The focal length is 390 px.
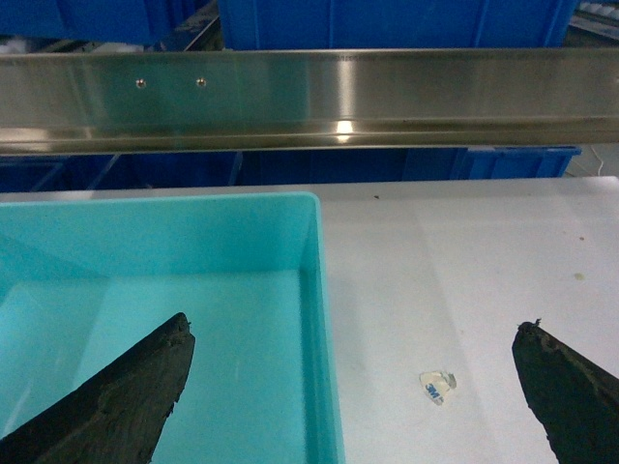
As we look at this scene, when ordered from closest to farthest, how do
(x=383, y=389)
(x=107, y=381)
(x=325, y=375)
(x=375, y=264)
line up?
(x=107, y=381) < (x=325, y=375) < (x=383, y=389) < (x=375, y=264)

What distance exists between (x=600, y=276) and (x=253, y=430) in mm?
371

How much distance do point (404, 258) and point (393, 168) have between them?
0.430 meters

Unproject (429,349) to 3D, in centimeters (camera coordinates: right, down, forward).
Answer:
(9.8, 9.8, 34.1)

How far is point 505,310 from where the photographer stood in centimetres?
37.0

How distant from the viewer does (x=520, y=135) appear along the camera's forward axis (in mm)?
417

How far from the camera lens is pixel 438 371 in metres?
0.327

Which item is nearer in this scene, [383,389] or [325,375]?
[325,375]

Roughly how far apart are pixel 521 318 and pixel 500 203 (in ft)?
0.541

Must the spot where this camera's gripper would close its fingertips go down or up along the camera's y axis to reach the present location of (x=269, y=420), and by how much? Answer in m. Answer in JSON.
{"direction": "down", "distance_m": 0.118}

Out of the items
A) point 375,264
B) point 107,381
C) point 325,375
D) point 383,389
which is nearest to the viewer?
point 107,381

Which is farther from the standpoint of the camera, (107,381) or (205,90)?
(205,90)

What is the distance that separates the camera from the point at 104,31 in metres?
0.471

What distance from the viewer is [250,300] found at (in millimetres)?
372

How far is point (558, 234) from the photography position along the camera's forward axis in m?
0.440

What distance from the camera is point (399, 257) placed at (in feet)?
1.354

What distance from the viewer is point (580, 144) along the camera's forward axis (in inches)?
16.73

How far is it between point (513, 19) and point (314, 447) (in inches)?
15.93

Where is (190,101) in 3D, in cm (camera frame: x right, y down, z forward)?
(-12.5, -13.3, 37.6)

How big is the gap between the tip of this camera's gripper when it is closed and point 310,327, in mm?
255

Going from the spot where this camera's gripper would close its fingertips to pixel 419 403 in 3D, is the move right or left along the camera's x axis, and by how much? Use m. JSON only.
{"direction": "right", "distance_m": 0.071}

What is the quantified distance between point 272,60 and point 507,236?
1.023 ft

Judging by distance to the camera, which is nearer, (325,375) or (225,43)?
(325,375)

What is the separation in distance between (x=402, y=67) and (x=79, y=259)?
354 millimetres

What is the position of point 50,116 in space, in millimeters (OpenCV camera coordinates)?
(-266, -121, 383)

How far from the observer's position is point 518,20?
35.6cm

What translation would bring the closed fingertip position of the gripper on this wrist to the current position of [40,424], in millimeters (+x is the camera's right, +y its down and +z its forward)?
(-55, 8, -38)
